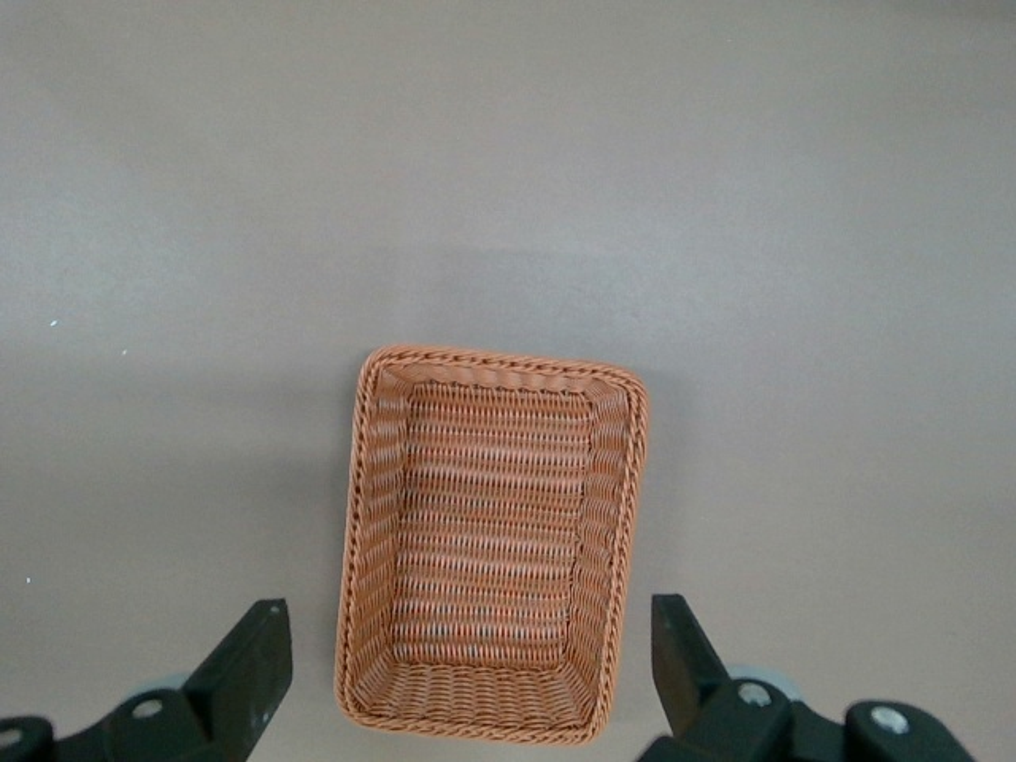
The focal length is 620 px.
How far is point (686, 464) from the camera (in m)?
0.572
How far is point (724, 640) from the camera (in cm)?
58.4
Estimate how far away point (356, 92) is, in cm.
54.4
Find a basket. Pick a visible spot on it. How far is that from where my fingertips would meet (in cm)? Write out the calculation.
Where the fingertips would meet: pixel (471, 607), depth ≈ 16.4 cm
Basket: pixel (496, 469), depth ≈ 56.9 cm
Ahead = object depth - fingertip depth = 56.9 - 16.4 = 40.5 cm
Right of the fingertips ≈ -0.4 cm
Down from the fingertips ≈ 1.9 cm
Straight-line distance = √(ahead² + right² + down²) = √(40.5² + (-0.4)² + 1.9²) = 40.5 cm
